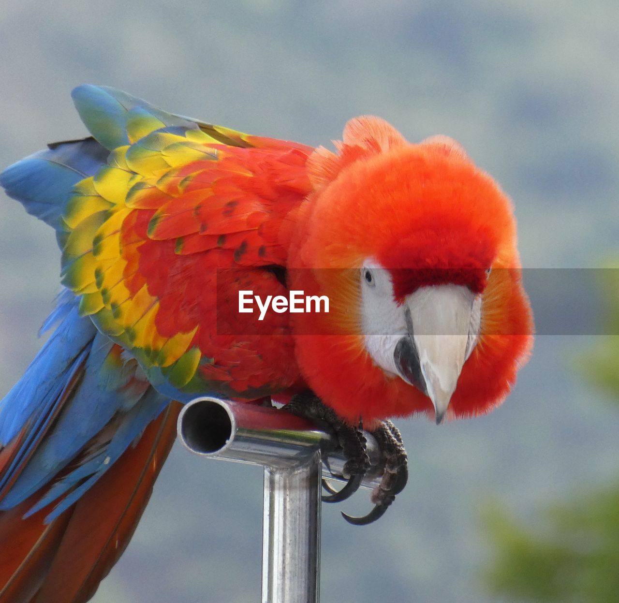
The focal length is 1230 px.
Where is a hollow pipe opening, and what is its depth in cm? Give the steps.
Location: (205, 426)
Edge pixels: (198, 400), (213, 452)
Size in the image = √((213 − 198)² + (452 − 400)²) = 54 px
Actual size ≈ 2.4 cm
Distance = focal length × actual size ÷ size in the image = 1230 × 2.4 ÷ 54 = 54.7 cm
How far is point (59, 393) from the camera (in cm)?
76.7
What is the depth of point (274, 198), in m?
0.707
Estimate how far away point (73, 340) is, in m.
0.772
